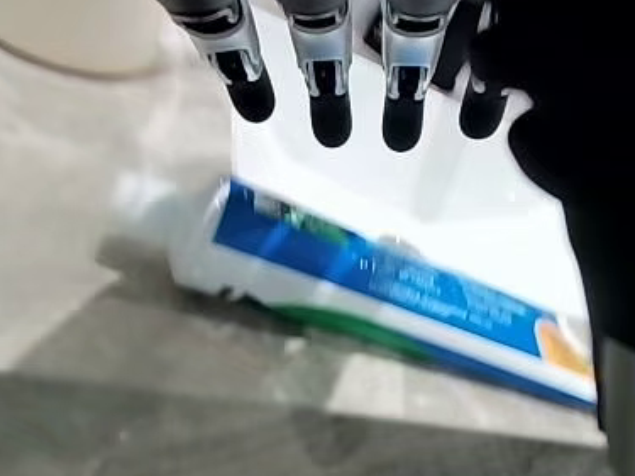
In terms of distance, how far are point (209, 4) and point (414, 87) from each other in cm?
7.8

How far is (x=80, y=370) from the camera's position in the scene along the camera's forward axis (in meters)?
0.129

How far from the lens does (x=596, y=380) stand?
0.305ft

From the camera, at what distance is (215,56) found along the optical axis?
0.146 metres

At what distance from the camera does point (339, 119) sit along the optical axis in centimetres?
19.4

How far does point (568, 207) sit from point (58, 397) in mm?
110

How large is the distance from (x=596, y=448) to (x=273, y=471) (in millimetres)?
144

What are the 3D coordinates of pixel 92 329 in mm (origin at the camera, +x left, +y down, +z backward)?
(53, 22, -136)

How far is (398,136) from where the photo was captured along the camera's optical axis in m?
0.193

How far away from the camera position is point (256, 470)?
13.6 centimetres

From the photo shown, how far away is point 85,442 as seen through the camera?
0.120 m

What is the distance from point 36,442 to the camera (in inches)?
4.69

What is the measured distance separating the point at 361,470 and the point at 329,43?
13.3cm

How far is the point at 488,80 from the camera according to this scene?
0.075m

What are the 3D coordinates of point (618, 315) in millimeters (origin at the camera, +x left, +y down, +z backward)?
(-45, 12, -76)

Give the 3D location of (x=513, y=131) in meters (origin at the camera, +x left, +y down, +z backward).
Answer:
(-0.029, -0.016, -0.076)
